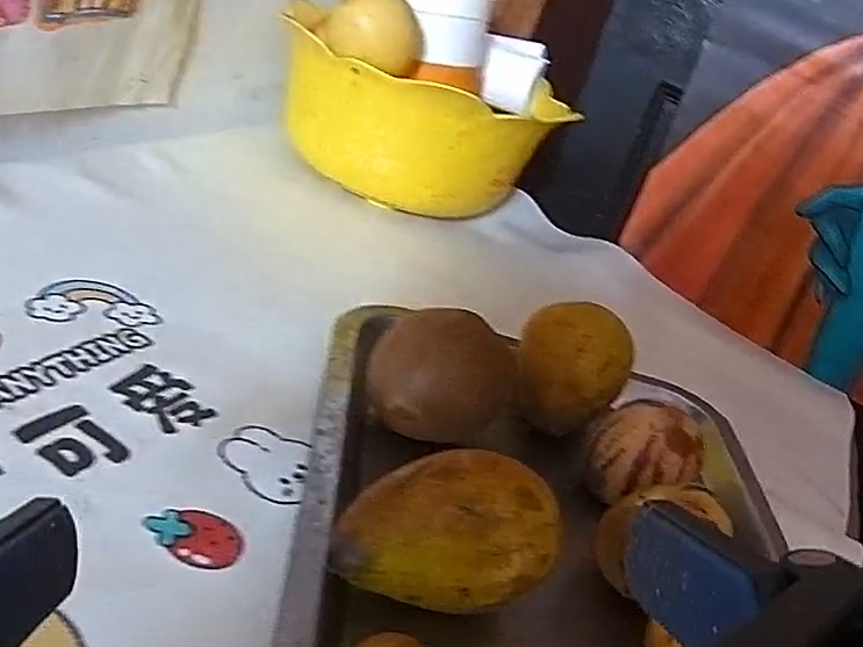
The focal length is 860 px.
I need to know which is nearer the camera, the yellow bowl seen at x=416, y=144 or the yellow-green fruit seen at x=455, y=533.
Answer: The yellow-green fruit.
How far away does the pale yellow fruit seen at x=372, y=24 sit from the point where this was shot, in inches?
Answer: 19.0 in.
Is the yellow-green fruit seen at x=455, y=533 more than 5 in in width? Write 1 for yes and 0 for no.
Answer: 0
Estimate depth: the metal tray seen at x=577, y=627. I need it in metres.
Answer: 0.273 m.
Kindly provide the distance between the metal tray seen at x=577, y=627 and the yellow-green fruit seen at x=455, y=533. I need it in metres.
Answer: 0.076 m.
